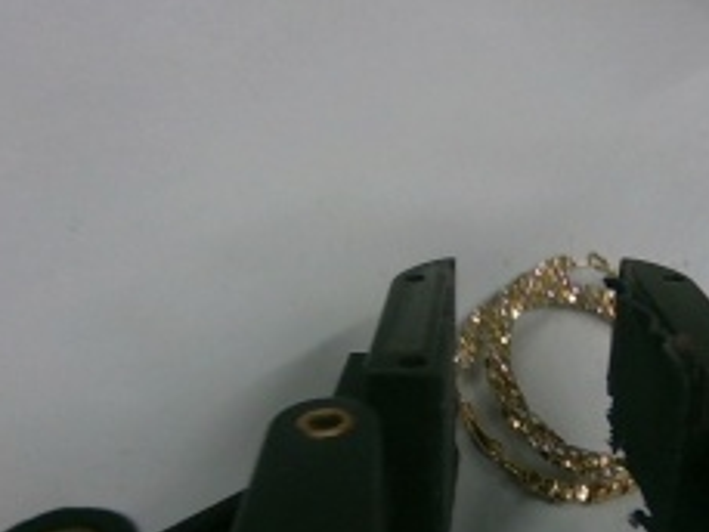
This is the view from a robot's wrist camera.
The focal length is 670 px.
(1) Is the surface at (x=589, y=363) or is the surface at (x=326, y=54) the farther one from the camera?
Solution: surface at (x=326, y=54)
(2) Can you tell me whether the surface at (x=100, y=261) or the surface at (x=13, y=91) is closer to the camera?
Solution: surface at (x=100, y=261)
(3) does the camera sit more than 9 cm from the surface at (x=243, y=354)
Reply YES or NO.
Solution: YES
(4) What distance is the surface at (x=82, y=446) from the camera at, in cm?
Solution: 12.5
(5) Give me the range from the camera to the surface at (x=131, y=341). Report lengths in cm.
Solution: 13.5
